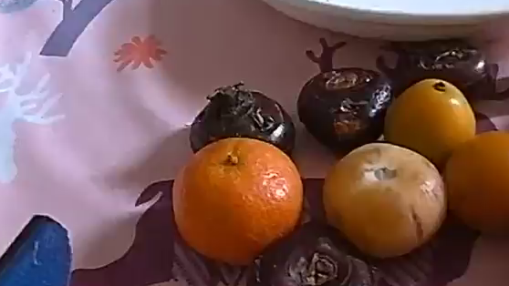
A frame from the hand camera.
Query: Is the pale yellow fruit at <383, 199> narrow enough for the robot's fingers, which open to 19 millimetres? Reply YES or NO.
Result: NO.
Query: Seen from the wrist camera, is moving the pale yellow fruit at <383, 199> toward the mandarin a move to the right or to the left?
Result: Left.
